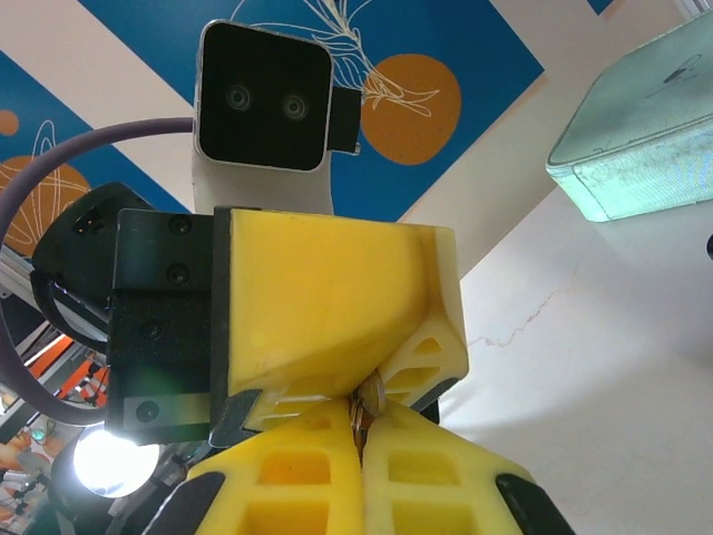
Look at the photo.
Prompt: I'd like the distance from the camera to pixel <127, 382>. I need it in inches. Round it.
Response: roughly 5 in

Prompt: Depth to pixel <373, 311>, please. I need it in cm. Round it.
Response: roughly 7 cm

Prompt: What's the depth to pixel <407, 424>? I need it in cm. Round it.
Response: roughly 8 cm

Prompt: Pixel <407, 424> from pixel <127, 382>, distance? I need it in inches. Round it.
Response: roughly 3 in

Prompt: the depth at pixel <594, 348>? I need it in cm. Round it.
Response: roughly 40 cm

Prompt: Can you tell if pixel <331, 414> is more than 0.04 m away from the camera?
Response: yep

